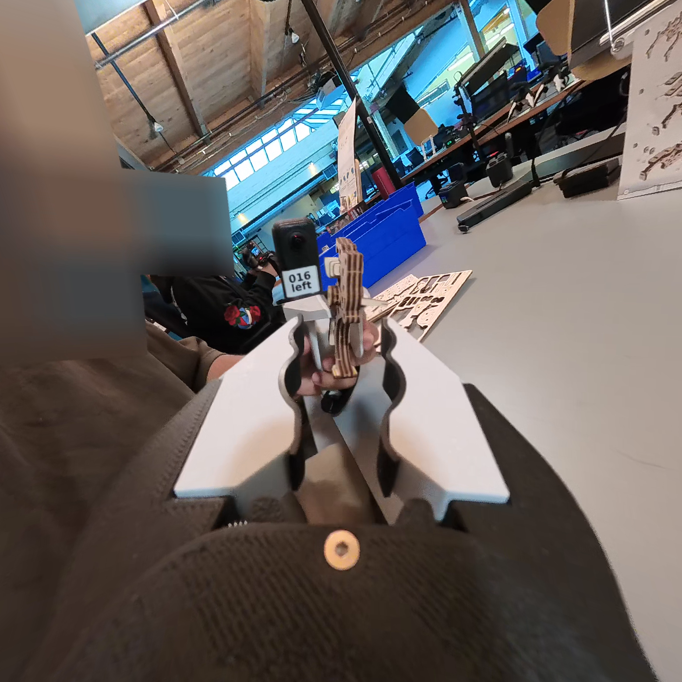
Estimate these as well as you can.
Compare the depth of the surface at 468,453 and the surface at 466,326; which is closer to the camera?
The surface at 468,453 is closer.
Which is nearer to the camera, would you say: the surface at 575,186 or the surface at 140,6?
It looks like the surface at 575,186 is nearer.
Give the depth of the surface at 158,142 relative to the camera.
It's roughly 4.956m from the lens.
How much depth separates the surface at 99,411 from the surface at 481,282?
Close to 0.145m.
